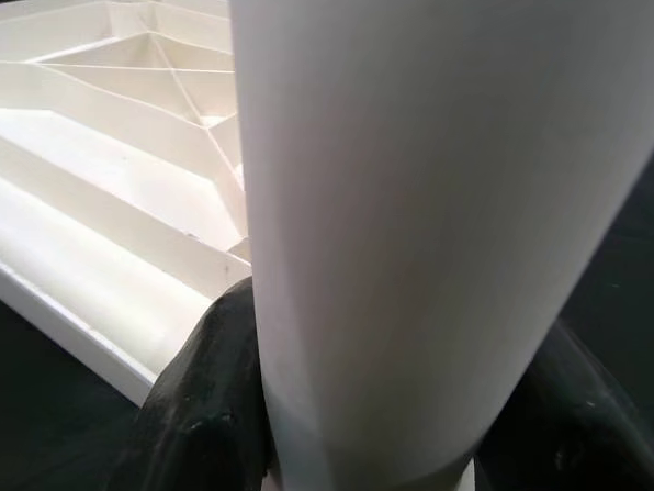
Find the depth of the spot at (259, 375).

6.3 cm

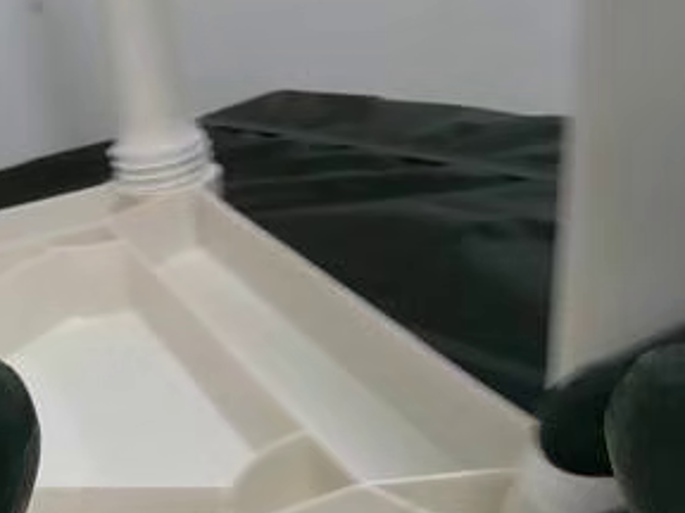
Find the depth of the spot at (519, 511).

21.2 cm

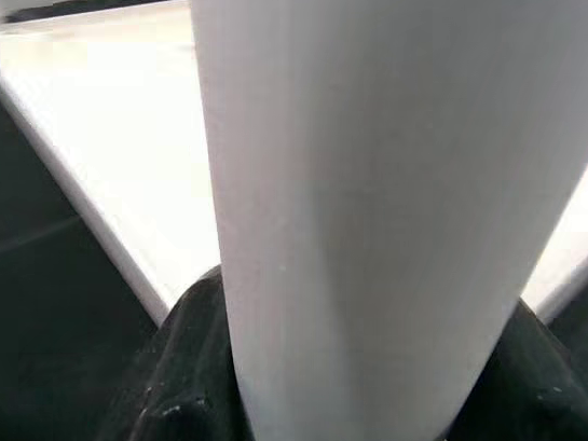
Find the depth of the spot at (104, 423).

5.6 cm

